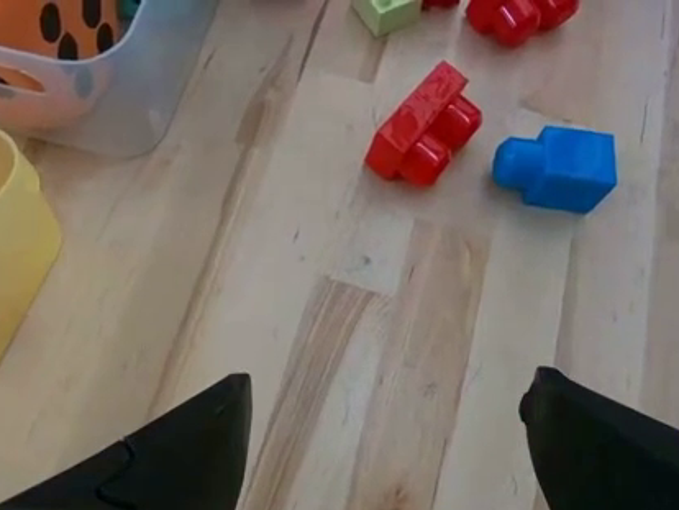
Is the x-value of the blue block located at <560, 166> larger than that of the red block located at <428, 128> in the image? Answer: yes
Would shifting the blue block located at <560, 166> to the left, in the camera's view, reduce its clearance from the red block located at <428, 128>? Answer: yes
